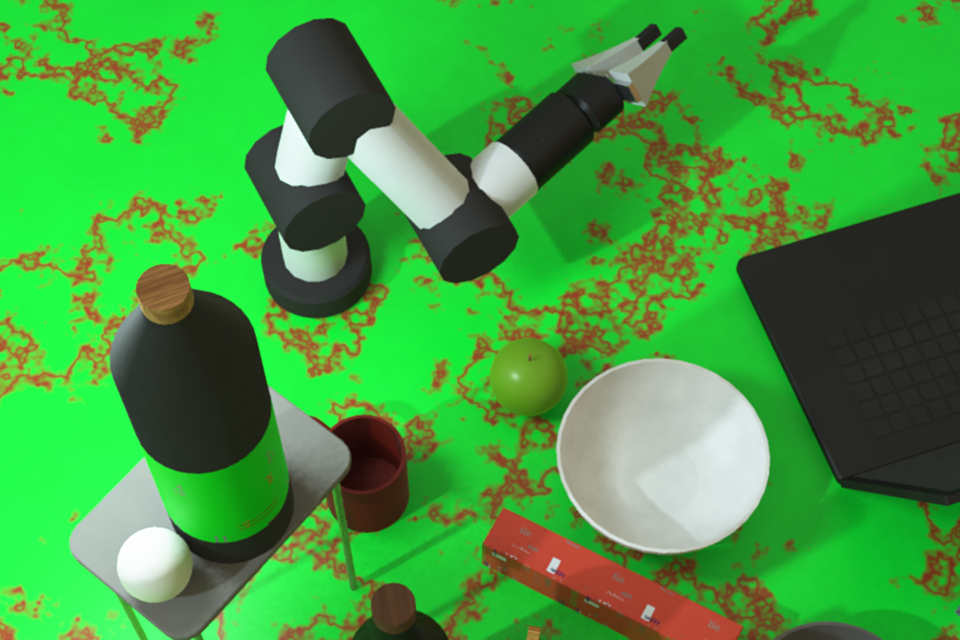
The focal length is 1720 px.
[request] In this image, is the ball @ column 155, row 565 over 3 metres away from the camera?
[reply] no
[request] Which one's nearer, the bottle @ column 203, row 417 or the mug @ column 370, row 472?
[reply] the bottle
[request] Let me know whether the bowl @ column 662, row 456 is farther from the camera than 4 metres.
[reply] no
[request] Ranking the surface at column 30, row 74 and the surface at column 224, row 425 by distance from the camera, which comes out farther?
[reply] the surface at column 30, row 74
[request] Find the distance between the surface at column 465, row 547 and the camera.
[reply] about 1.49 metres
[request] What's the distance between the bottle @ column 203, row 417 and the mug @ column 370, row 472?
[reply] about 0.52 metres
